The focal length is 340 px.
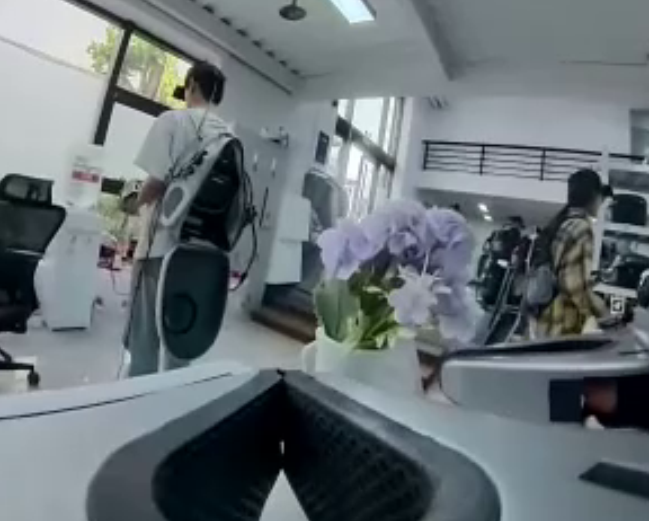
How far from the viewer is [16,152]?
185.9 cm

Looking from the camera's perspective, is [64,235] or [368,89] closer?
[64,235]

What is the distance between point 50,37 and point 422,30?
2949 mm

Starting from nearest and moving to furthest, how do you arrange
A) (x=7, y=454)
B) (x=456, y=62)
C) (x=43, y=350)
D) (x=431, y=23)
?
(x=7, y=454)
(x=43, y=350)
(x=431, y=23)
(x=456, y=62)

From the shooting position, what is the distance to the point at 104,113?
2329mm

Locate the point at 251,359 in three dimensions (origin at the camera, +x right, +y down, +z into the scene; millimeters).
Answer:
(-542, 766, 2541)

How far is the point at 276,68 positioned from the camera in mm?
3456

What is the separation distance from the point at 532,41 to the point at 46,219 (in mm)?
3706

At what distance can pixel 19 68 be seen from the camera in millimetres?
1669

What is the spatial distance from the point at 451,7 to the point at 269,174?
2228 millimetres

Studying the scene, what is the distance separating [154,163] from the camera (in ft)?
3.82

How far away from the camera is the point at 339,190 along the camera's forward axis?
4500 mm

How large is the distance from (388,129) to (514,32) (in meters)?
2.65

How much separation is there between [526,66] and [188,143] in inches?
124.05

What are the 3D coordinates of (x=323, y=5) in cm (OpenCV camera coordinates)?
(4.2, -207.7, 232.1)

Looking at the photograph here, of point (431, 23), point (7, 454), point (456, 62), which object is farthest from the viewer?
point (456, 62)

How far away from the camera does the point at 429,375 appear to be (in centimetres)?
265.1

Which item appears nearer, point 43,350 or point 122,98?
point 43,350

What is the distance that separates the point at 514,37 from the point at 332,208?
9.372 feet

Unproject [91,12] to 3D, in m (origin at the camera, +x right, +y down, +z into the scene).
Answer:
(-1.912, -2.020, 1.945)

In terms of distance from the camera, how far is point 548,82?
102.94 inches

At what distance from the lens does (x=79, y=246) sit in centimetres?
193.9

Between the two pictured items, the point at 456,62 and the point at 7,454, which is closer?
the point at 7,454
